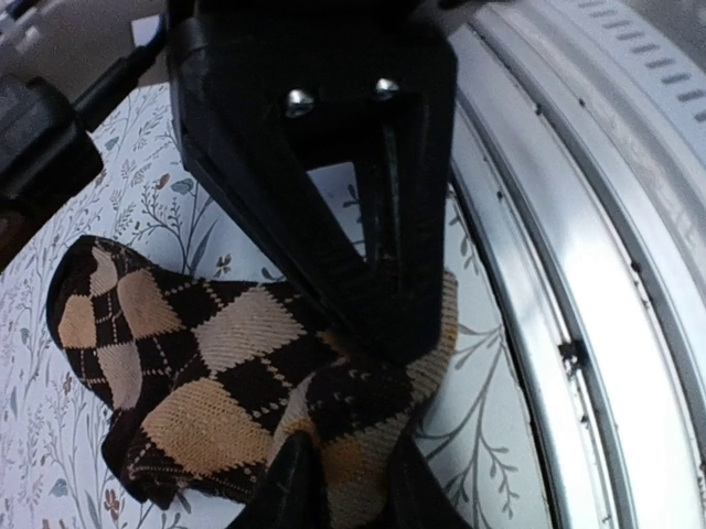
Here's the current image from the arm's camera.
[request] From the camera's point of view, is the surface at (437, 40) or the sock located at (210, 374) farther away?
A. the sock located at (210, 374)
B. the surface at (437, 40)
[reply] A. the sock located at (210, 374)
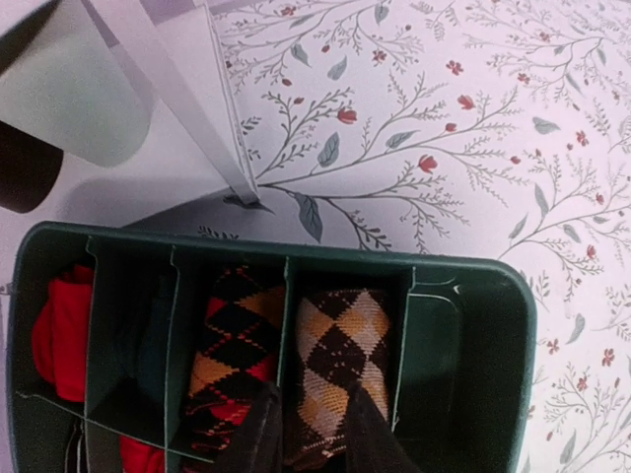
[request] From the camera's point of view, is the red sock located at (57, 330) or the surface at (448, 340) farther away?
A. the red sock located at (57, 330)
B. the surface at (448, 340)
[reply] B. the surface at (448, 340)
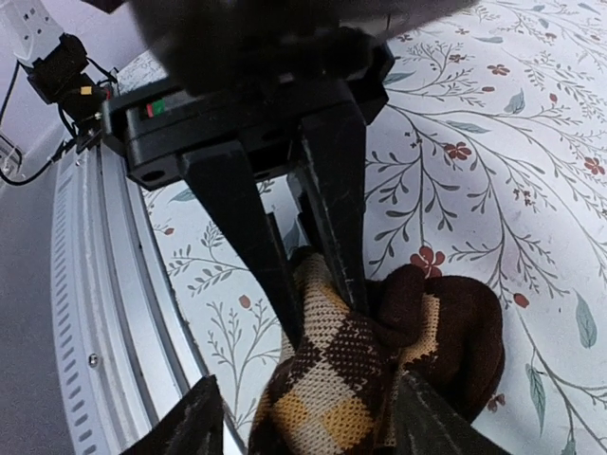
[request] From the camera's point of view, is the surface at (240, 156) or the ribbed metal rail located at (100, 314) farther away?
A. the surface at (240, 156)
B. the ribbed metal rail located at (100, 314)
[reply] B. the ribbed metal rail located at (100, 314)
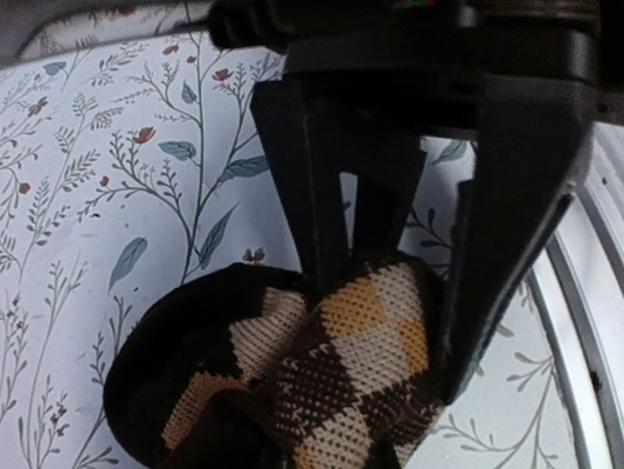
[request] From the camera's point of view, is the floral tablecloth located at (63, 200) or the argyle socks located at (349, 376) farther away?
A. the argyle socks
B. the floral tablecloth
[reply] B. the floral tablecloth
